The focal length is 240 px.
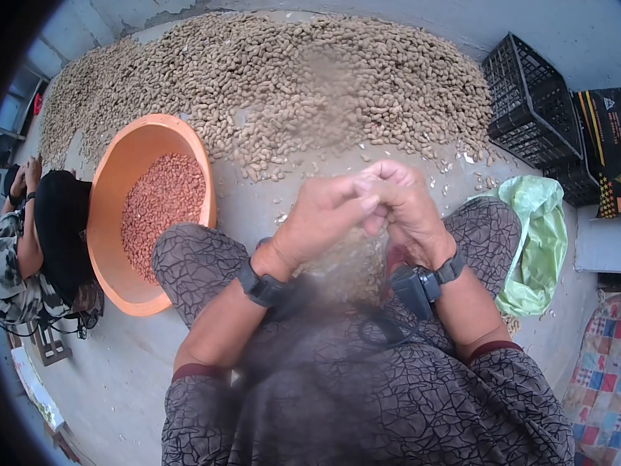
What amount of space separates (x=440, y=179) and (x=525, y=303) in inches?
17.91

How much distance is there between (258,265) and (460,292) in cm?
24.0

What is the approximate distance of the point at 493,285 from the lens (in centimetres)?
27.4

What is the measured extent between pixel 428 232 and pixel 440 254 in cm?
3.5

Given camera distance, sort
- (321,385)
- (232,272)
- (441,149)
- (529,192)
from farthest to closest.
(441,149), (529,192), (232,272), (321,385)

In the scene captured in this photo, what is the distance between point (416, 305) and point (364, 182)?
22.6 cm

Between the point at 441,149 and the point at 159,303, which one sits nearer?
the point at 159,303

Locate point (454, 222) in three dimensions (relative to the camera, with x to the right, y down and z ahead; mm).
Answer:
(219, -17, 318)

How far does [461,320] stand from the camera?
0.816 feet

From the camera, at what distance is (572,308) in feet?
1.79

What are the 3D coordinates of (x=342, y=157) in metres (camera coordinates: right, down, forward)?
(0.088, -0.218, 0.657)

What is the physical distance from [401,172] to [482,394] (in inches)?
10.42

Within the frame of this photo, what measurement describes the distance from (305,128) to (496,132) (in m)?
0.65

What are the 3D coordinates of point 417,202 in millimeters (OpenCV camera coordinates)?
(103, -30, 214)

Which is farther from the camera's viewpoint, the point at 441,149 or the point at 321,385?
the point at 441,149

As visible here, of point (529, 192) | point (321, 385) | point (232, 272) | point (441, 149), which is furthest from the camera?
point (441, 149)

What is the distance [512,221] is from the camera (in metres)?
0.25

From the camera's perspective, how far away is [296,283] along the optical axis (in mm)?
287

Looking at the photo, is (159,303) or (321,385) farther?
(159,303)

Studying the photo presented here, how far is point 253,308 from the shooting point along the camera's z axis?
238mm

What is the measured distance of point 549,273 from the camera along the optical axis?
0.43 m

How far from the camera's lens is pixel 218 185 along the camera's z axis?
0.66 meters

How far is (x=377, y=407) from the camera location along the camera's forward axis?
0.18 m
